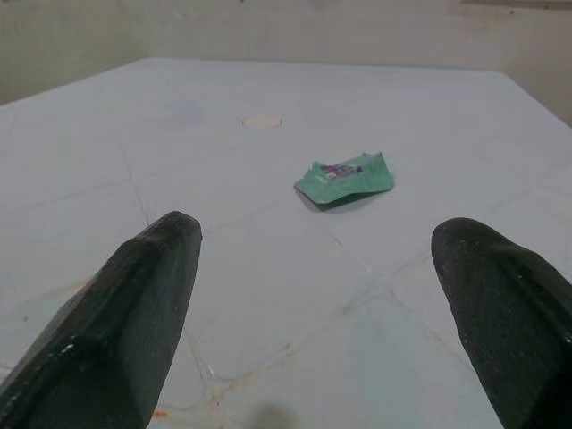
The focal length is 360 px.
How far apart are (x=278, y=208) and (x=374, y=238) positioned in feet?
0.244

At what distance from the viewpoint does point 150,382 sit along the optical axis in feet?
0.231

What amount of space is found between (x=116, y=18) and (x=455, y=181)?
87.6 centimetres

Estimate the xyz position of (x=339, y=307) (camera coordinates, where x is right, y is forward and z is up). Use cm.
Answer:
(2.9, 19.2, -5.2)

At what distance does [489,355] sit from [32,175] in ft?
1.230

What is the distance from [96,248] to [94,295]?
0.198 m

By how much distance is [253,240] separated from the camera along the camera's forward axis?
9.51 inches

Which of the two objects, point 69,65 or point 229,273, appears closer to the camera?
point 229,273

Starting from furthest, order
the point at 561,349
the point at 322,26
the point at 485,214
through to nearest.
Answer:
the point at 322,26 > the point at 485,214 > the point at 561,349

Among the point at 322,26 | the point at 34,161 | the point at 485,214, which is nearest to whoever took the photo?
the point at 485,214

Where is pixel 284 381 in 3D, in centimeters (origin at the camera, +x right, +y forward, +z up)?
(0.0, 15.7, -7.5)

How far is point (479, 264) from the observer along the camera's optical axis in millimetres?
78

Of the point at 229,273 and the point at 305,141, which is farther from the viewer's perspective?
the point at 305,141

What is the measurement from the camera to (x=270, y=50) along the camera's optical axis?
84.8cm

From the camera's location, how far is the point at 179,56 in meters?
0.869

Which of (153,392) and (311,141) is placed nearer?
(153,392)

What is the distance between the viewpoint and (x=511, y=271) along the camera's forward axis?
0.070 meters

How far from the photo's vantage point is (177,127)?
1.410 ft

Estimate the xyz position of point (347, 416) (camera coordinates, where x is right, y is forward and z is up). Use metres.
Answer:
(0.025, 0.144, -0.083)

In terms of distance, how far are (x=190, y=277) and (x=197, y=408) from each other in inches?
3.24

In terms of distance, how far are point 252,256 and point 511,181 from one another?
240 millimetres

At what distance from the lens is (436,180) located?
12.23 inches

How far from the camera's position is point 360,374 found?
0.524 ft
